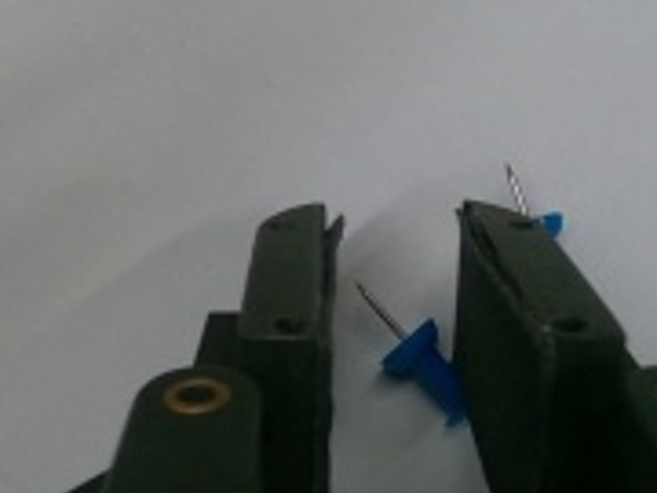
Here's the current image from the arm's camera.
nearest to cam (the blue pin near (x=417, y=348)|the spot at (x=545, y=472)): The spot at (x=545, y=472).
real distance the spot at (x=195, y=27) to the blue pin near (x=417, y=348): 0.06 metres.
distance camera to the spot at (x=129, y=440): 0.06 metres.
